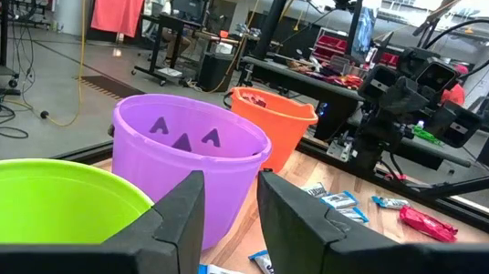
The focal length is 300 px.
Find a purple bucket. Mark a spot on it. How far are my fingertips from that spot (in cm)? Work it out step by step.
Where the fingertips would meet: pixel (232, 182), depth ≈ 11.0 cm
Purple bucket: pixel (181, 136), depth ≈ 41.5 cm
Forward = object depth - fingertip depth = 41.5 - 11.0 = 30.5 cm
Right of the fingertips ≈ -4.4 cm
Down from the fingertips ≈ -1.2 cm
Distance = sqrt(forward^2 + right^2 + down^2) = sqrt(30.5^2 + (-4.4)^2 + (-1.2)^2) = 30.8 cm
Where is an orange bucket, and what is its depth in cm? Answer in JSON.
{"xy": [285, 118], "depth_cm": 47.5}
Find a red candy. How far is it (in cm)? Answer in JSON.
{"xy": [424, 223], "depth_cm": 51.5}
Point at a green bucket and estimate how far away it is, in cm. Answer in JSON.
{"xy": [23, 200], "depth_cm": 21.2}
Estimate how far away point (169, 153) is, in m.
0.242
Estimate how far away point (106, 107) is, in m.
2.997
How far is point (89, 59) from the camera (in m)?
4.567
